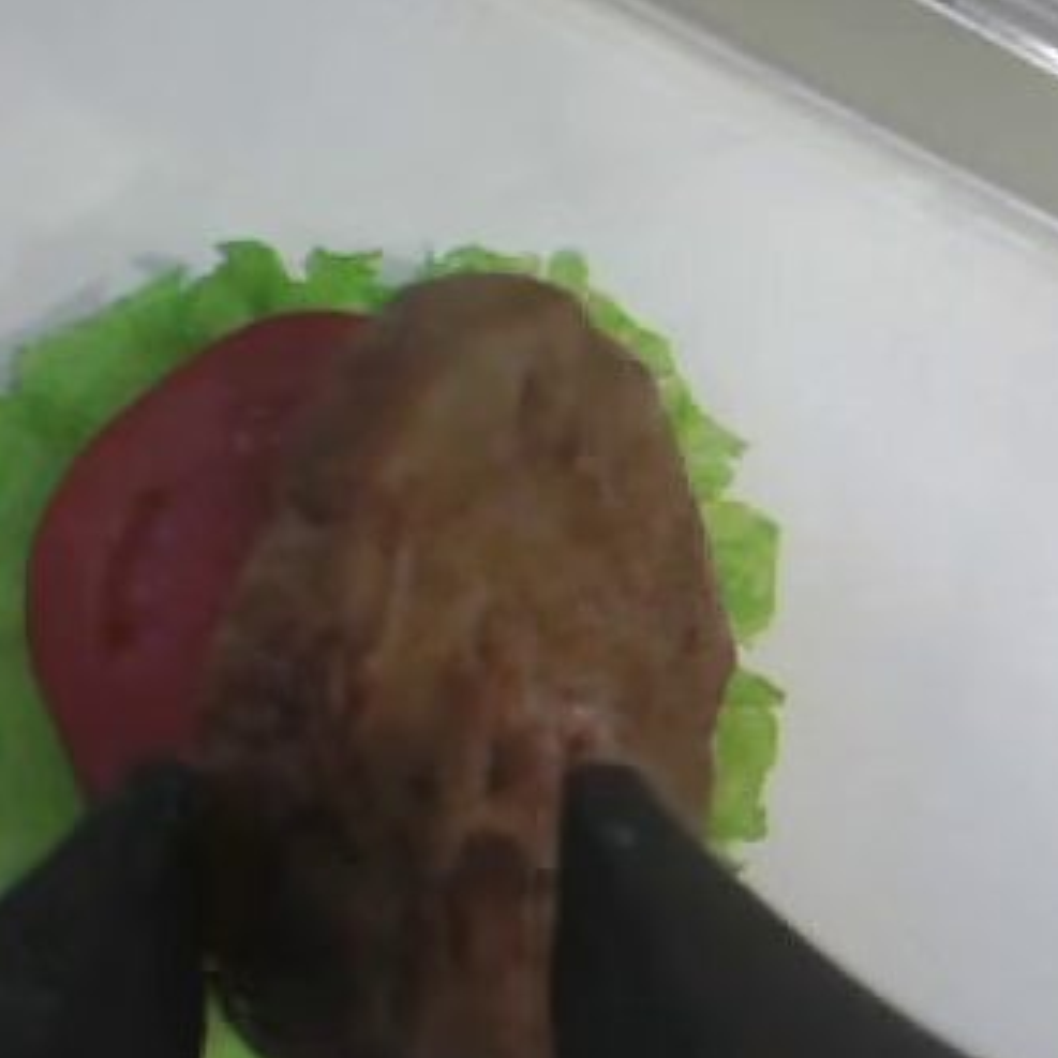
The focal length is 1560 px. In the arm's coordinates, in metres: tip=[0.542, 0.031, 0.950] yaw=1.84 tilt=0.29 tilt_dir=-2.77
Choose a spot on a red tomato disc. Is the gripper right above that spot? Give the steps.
Red tomato disc: at (143, 538)
Where the gripper would land: (388, 993)
Offset right in the picture ≈ -0.034 m
Offset up in the picture ≈ 0.028 m
Picture right, in the arm's axes = (cos(yaw), sin(yaw)) = (cos(1.84), sin(1.84)) = (-0.266, 0.964)
Picture up, in the arm's axes = (-sin(yaw), cos(yaw)) = (-0.964, -0.266)
Move = offset right * picture right + offset up * picture up = -0.034 * (-0.266, 0.964) + 0.028 * (-0.964, -0.266) = (-0.018, -0.040) m
Goal = tip + move = (0.542, 0.031) + (-0.018, -0.040) = (0.524, -0.009) m
Distance to move = sqrt((-0.018)^2 + (-0.040)^2) = 0.044 m
Lined up (within 0.02 m)? 0.044 >= 0.02, so no
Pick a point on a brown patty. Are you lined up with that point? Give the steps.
Brown patty: at (471, 612)
Where the gripper would land: (388, 993)
Offset right in the picture ≈ 0.006 m
Offset up in the picture ≈ 0.027 m
Picture right, in the arm's axes = (cos(yaw), sin(yaw)) = (cos(1.84), sin(1.84)) = (-0.266, 0.964)
Picture up, in the arm's axes = (-sin(yaw), cos(yaw)) = (-0.964, -0.266)
Move = offset right * picture right + offset up * picture up = 0.006 * (-0.266, 0.964) + 0.027 * (-0.964, -0.266) = (-0.028, -0.001) m
Goal = tip + move = (0.542, 0.031) + (-0.028, -0.001) = (0.514, 0.030) m
Distance to move = sqrt((-0.028)^2 + (-0.001)^2) = 0.028 m
Lined up (within 0.02 m)? 0.028 >= 0.02, so no
